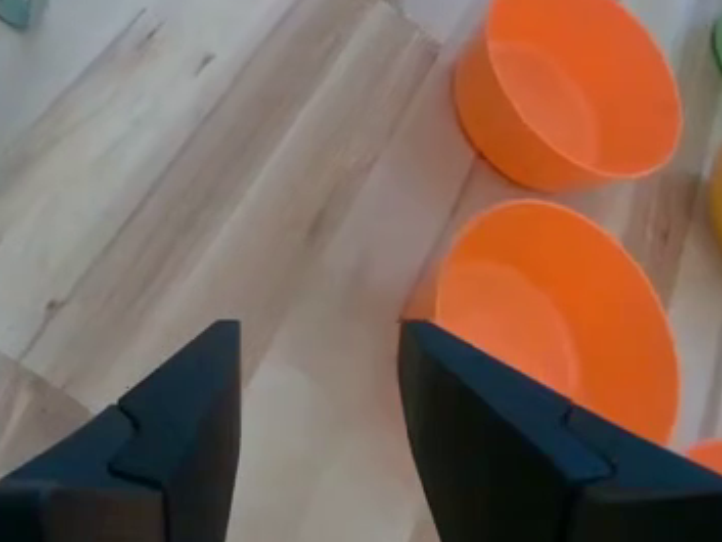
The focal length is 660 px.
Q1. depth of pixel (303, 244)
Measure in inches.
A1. 11.5 in.

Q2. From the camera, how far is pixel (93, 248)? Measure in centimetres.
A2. 24.7 cm.

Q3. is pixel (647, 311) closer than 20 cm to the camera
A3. No.

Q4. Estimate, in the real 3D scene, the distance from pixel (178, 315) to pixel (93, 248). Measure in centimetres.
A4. 4.3 cm.

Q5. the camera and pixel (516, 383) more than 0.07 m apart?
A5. Yes.

